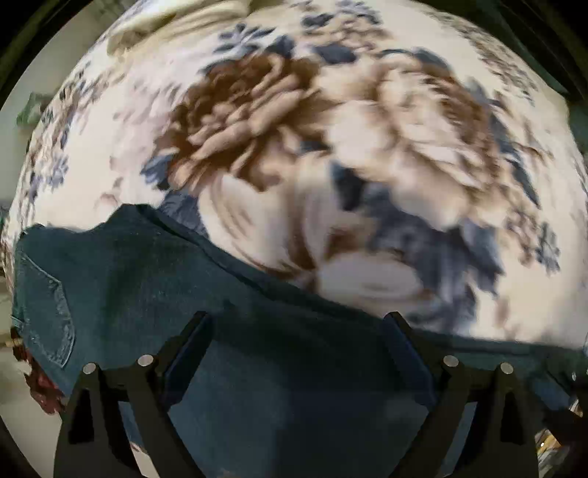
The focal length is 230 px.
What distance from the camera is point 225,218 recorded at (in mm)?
139

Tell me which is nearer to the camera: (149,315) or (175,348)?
(175,348)

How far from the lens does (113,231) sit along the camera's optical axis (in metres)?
0.127

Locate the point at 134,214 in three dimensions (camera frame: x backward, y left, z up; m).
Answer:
(-0.135, 0.123, 0.025)

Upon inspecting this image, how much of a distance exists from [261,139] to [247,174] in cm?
2.9

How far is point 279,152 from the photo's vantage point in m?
0.140

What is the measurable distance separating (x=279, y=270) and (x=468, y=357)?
0.151 meters

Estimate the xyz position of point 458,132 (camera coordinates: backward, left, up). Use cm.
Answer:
(-13.5, -14.1, 10.0)

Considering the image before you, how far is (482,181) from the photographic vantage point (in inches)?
5.08

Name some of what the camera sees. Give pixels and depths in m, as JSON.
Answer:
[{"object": "cream blanket", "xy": [368, 154], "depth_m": 0.137}]

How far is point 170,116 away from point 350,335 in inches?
8.83

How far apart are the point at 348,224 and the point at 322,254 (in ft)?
0.081

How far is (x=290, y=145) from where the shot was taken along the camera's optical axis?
0.462ft

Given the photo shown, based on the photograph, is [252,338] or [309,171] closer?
[252,338]

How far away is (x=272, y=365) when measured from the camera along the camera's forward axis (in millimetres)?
112

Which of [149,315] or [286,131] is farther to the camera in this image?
[286,131]

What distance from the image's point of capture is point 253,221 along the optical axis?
13.7 cm

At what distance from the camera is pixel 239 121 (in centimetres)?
14.5
